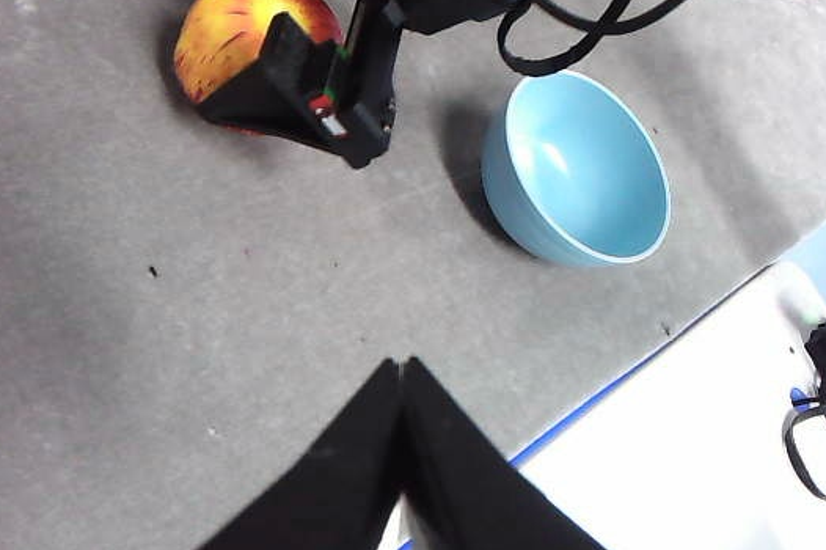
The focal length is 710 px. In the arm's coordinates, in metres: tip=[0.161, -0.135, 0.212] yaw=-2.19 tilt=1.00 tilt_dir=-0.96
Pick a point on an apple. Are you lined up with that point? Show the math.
Apple: pixel (228, 19)
Where the gripper would land if lowered straight down: (163, 529)
Gap right in the picture ~ -0.022 m, after correcting for the viewing angle (in raw pixels, the point is right of the landing spot)
Gap up in the picture ~ 0.191 m
Picture right, in the arm's axes = (cos(yaw), sin(yaw)) = (cos(-2.19), sin(-2.19)) = (-0.580, -0.814)
Picture up, in the arm's axes = (-sin(yaw), cos(yaw)) = (0.814, -0.580)
Move = gap right * picture right + gap up * picture up = -0.022 * (-0.580, -0.814) + 0.191 * (0.814, -0.580) = (0.168, -0.093) m
Target = tip + move = (0.161, -0.135) + (0.168, -0.093) = (0.329, -0.228) m
Distance to move = sqrt(0.168**2 + (-0.093)**2) = 0.192 m
Lined up (within 0.02 m)? 0.192 >= 0.02, so no
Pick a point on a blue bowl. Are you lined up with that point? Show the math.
Blue bowl: pixel (573, 179)
Where the gripper would land if lowered straight down: (163, 529)
Gap right in the picture ~ 0.220 m
Gap up in the picture ~ 0.219 m
Picture right, in the arm's axes = (cos(yaw), sin(yaw)) = (cos(-2.19), sin(-2.19)) = (-0.580, -0.814)
Picture up, in the arm's axes = (-sin(yaw), cos(yaw)) = (0.814, -0.580)
Move = gap right * picture right + gap up * picture up = 0.220 * (-0.580, -0.814) + 0.219 * (0.814, -0.580) = (0.051, -0.306) m
Target = tip + move = (0.161, -0.135) + (0.051, -0.306) = (0.212, -0.441) m
Distance to move = sqrt(0.051**2 + (-0.306)**2) = 0.310 m
Lined up (within 0.02 m)? 0.310 >= 0.02, so no
